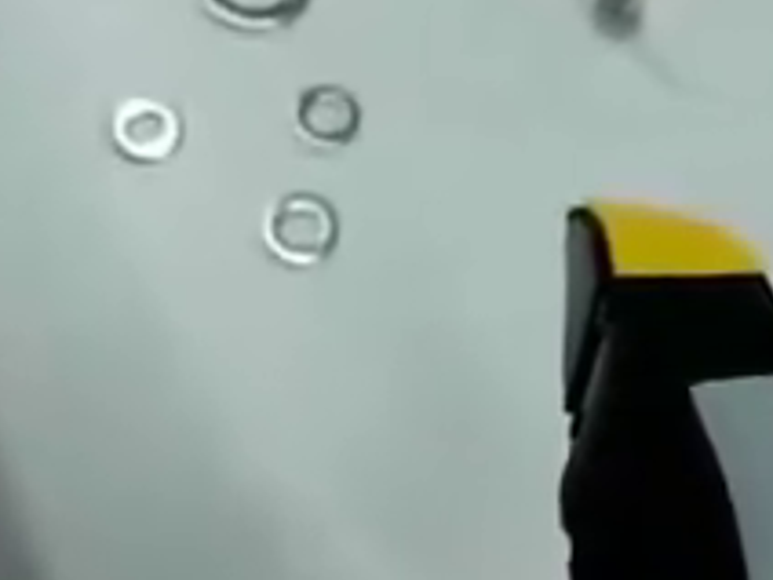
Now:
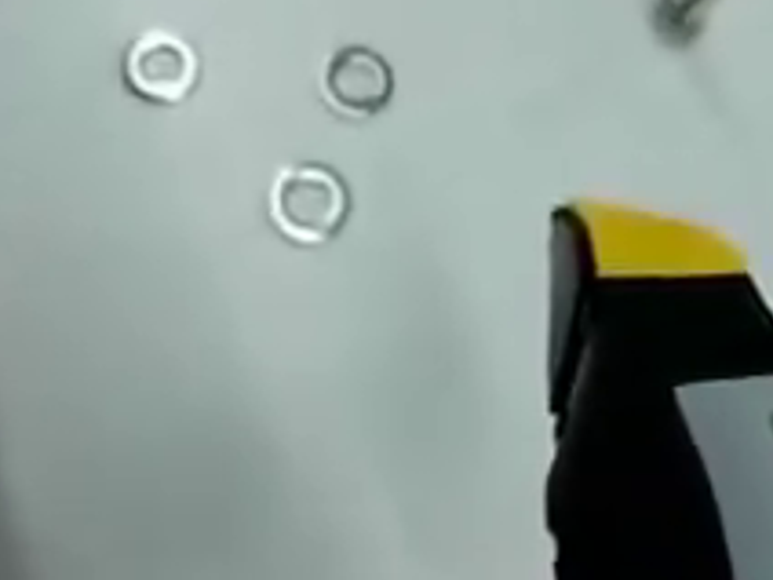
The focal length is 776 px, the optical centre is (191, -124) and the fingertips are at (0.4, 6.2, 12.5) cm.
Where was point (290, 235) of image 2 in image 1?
[285, 260]
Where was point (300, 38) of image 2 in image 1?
[268, 87]
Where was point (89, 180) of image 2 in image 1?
[92, 237]
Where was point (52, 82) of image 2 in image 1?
[44, 154]
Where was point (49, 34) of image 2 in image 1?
[34, 115]
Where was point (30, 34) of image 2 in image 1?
[20, 116]
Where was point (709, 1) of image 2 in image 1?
out of view
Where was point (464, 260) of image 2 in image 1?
[456, 264]
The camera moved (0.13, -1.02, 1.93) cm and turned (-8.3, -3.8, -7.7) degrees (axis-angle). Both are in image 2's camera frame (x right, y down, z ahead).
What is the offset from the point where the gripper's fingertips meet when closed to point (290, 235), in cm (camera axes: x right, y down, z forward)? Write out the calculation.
Same point in image 1: (285, 260)
Lens distortion: too large to triangulate
Depth by eye ≈ 15.9 cm
Right of the camera ≈ 2.2 cm
Down from the camera ≈ 8.0 cm
Offset = (right, down, depth) - fingertips = (2.2, 8.0, 15.9) - (0.4, 6.2, 12.5) = (1.8, 1.8, 3.4) cm
Is that point where the fingertips would close? no
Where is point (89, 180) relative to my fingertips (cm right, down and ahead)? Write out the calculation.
Same point in image 1: (92, 237)
Lens distortion: too large to triangulate
Depth by eye ≈ 16.8 cm
Right of the camera ≈ -2.4 cm
Down from the camera ≈ 7.0 cm
Offset = (right, down, depth) - fingertips = (-2.4, 7.0, 16.8) - (0.4, 6.2, 12.5) = (-2.8, 0.8, 4.3) cm
Is that point where the fingertips would close? no
